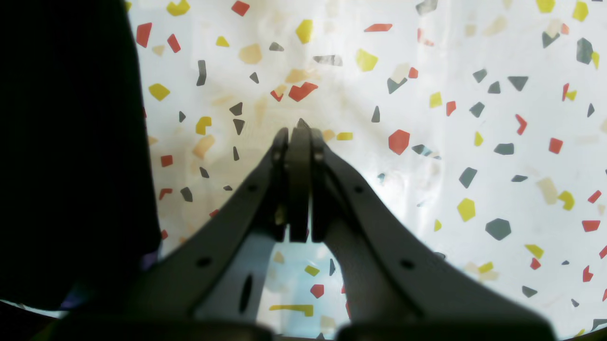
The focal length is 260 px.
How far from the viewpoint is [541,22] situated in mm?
135

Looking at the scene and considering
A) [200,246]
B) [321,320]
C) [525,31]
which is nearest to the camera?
[200,246]

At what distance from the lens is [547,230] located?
0.15 metres

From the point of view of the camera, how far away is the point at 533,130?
0.477 feet

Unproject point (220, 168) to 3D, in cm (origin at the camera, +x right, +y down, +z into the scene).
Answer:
(-5.4, -0.1, 16.7)

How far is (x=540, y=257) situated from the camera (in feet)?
0.52

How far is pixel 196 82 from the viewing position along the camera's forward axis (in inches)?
6.19

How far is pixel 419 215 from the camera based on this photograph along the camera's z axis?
6.31 inches

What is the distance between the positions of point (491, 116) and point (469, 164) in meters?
0.03

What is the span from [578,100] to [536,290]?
0.12 metres

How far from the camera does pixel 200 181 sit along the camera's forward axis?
0.559 ft

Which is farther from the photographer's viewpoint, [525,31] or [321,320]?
[321,320]

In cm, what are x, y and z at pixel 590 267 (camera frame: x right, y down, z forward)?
(17.7, 6.0, 15.7)

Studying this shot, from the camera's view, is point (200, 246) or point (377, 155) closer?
point (200, 246)

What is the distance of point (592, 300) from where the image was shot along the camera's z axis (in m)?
0.16

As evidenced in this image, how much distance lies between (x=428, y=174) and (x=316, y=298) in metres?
0.11

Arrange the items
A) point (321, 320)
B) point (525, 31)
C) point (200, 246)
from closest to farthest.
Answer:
1. point (200, 246)
2. point (525, 31)
3. point (321, 320)

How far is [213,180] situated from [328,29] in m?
0.12

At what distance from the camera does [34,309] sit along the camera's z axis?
186mm

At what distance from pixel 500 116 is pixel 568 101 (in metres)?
0.04

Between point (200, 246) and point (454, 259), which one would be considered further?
point (454, 259)

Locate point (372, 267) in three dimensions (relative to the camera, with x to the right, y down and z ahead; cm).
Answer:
(1.6, 2.3, 6.2)

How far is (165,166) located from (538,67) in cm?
22.6
